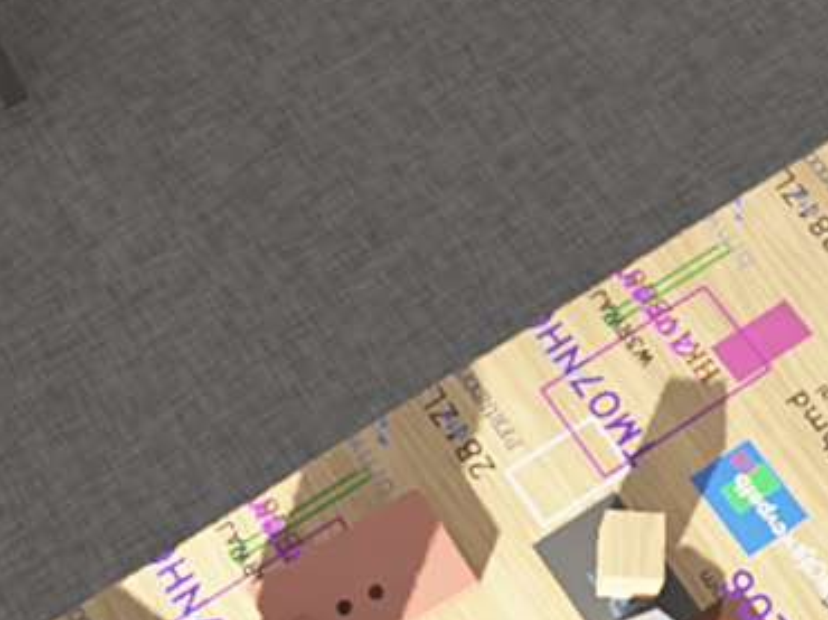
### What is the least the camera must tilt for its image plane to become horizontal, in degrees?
About 23°

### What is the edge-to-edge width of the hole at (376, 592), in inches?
About 0.3 in

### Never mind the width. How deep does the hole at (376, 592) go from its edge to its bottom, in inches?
About 0.5 in

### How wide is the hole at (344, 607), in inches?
About 0.3 in

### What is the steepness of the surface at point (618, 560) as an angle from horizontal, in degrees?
About 0°

